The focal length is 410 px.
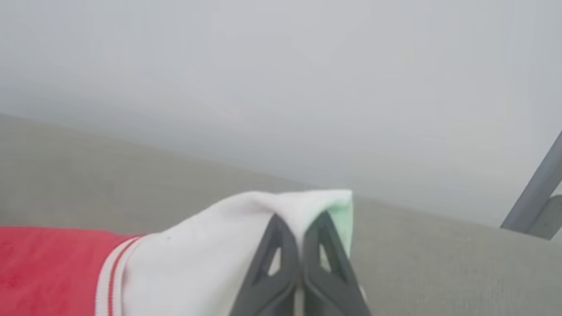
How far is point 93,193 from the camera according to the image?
1.456ft

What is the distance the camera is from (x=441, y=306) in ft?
1.173

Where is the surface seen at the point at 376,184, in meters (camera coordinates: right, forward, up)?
(0.157, 0.671, -0.045)

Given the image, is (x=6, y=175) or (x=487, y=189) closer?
(x=6, y=175)

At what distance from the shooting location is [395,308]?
1.167 feet

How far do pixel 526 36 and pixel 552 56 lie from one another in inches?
1.56

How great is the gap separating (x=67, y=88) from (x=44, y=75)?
4.3 cm

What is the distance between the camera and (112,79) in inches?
25.72

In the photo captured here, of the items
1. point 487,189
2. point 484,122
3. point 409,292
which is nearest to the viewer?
point 409,292

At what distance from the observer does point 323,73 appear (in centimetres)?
54.5

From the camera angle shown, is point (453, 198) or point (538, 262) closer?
point (538, 262)

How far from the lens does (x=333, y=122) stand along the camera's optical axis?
1.972ft

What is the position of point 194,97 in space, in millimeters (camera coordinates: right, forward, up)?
(-135, 645, 95)

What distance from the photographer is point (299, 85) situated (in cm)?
57.1

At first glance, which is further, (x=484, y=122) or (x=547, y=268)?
(x=484, y=122)

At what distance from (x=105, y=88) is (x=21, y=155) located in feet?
0.658

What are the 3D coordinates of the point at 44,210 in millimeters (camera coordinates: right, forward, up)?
(-246, 427, -55)

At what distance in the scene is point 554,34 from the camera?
1.394 ft

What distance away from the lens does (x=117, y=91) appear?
2.157 feet

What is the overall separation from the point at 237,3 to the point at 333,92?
173 mm

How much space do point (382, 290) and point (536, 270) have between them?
0.156 metres

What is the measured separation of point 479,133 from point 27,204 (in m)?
0.553

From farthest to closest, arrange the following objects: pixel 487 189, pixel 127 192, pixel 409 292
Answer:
pixel 487 189
pixel 127 192
pixel 409 292
